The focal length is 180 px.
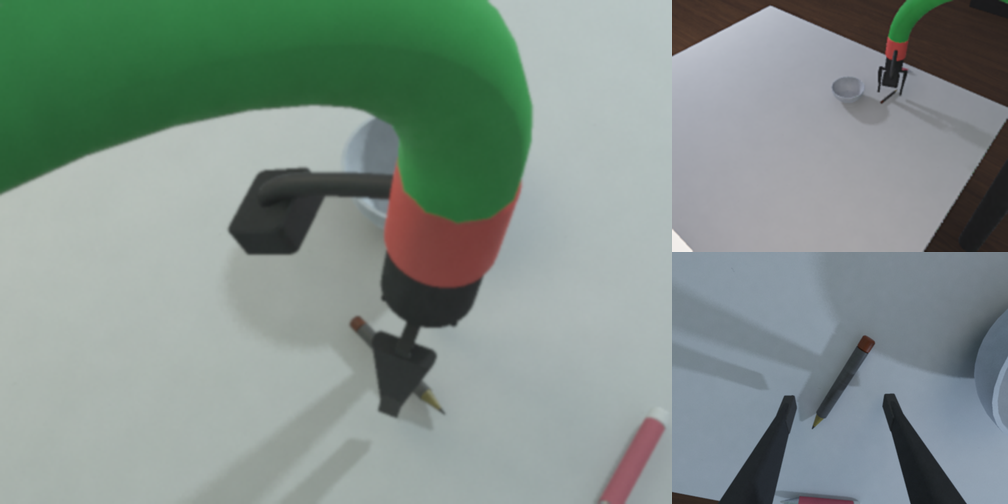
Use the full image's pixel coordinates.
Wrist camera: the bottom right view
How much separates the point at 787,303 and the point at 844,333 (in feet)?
0.138

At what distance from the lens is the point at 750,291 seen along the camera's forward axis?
0.114m

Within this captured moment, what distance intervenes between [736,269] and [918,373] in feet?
0.477

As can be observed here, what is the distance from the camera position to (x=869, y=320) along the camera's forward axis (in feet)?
0.406

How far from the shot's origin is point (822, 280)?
11.2 cm

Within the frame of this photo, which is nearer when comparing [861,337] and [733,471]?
[861,337]

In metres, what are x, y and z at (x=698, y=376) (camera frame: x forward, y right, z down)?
(0.139, -0.111, -0.001)

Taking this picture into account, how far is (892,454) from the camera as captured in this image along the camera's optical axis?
0.609 feet

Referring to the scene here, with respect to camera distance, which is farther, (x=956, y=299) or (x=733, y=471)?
(x=733, y=471)

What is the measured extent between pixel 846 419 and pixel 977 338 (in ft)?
0.404

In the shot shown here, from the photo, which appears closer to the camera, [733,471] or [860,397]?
[860,397]

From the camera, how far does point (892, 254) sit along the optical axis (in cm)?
10.7

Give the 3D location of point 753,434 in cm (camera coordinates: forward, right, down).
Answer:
(16.7, -8.2, 5.3)

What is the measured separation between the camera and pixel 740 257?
0.348ft

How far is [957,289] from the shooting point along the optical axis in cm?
11.6

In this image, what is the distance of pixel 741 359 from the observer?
13.4 cm

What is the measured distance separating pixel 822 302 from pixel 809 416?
0.096 m

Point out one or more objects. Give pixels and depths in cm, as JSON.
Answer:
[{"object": "pen", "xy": [844, 378], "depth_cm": 13.2}]
